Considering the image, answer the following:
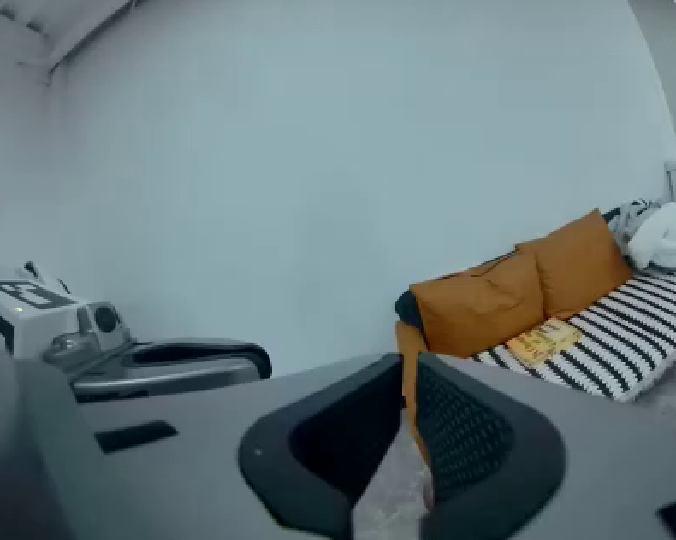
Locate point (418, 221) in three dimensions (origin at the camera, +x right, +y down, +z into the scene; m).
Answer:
(0.332, -0.203, 1.029)

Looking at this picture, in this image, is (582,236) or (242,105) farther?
(242,105)

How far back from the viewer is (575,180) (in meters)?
0.839

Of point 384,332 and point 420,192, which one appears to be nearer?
point 420,192

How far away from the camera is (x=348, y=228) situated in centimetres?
108.5

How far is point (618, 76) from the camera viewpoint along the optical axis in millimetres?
612

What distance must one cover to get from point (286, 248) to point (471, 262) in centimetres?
81.5

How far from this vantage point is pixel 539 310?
0.807m

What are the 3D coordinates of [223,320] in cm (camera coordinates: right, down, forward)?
(-55.8, 24.7, 128.5)

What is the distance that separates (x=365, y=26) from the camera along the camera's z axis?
0.858 metres

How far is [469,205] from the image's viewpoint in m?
0.974

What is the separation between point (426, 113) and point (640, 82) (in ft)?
4.855

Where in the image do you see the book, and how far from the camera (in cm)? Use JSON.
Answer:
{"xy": [541, 344], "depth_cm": 71.8}

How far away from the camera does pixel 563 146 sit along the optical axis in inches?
31.98

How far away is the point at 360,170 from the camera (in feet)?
3.342

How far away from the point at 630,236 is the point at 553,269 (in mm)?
428

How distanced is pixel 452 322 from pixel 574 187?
36.04 inches
